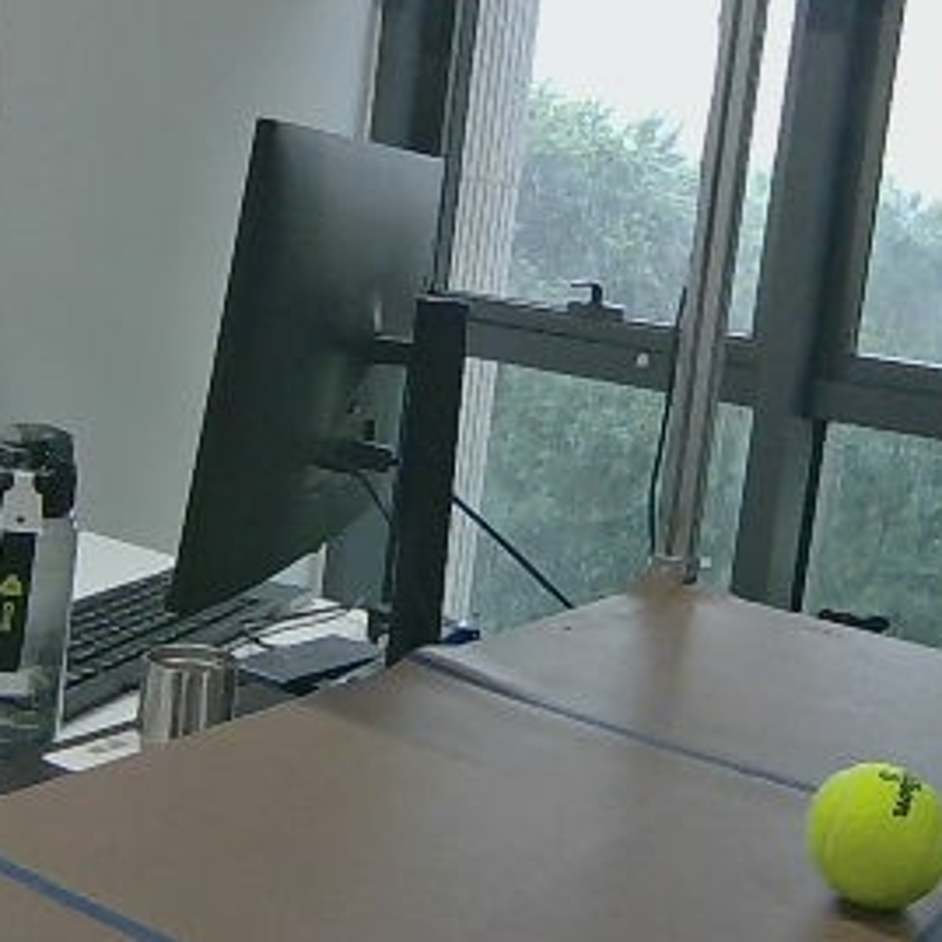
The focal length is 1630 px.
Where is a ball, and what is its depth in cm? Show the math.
Position in the image: (880, 838)
Edges: (880, 765), (880, 908)
Span in the image = 908 - 765 = 143 px
Actual span ≈ 6.5 cm
Depth = focal length × actual span / span in the image = 1630 × 6.5 / 143 = 74.1 cm
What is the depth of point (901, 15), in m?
2.781
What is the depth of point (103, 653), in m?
1.303
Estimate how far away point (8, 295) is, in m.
2.405
